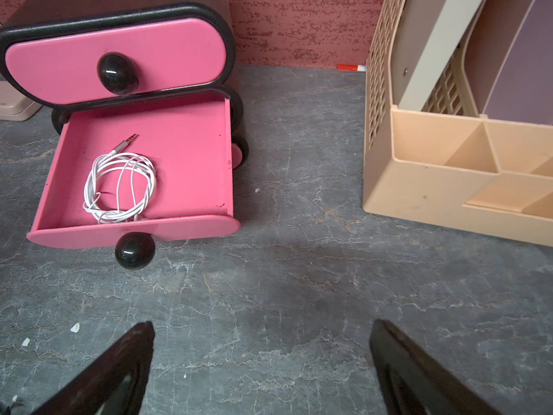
Which is nearer to the camera, would you say: pixel <176, 200> or pixel <302, 77>? Tell me briefly. Answer: Pixel <176, 200>, I think.
closer one? pixel <437, 261> / pixel <247, 376>
Tell me briefly. Answer: Pixel <247, 376> is closer to the camera.
How much distance lies between pixel <81, 66> and pixel <176, 200>, point to point? Tell me briefly. Answer: Estimated: 130 millimeters.
Answer this for the image: pixel <81, 66> closer to the camera than pixel <527, 354>? Reply YES or NO. Answer: YES
Find the depth of pixel <295, 338>. Tell me briefly. Answer: The depth is 227 millimeters.
